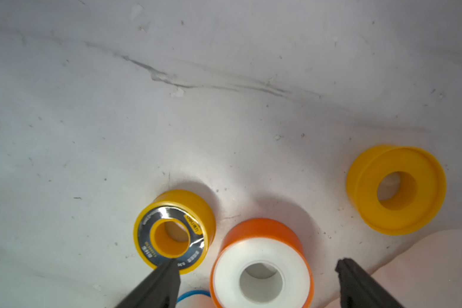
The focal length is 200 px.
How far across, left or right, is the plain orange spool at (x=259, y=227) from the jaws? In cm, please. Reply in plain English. About 0.2 cm right, I think.
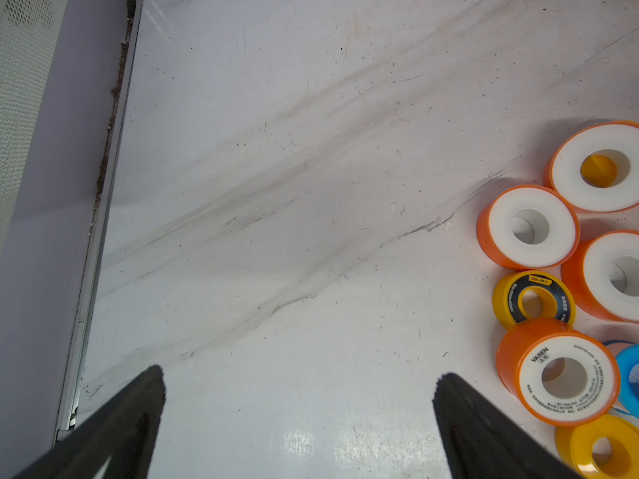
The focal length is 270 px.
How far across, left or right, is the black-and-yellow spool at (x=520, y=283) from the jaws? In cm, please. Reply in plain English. About 18.8 cm right, I think.
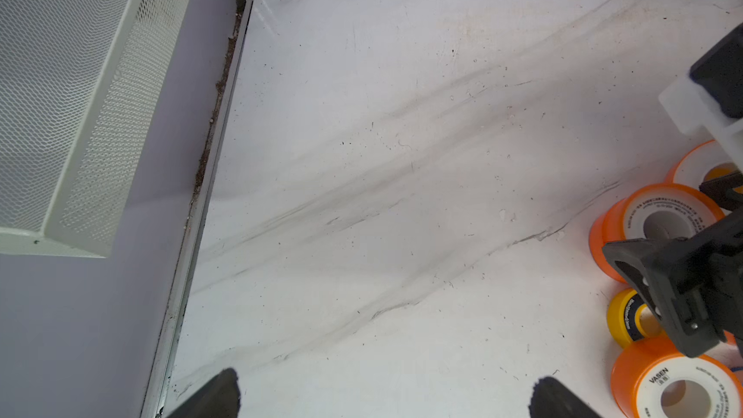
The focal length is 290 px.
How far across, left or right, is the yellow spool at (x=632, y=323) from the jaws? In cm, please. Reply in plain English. About 19.4 cm right, I think.
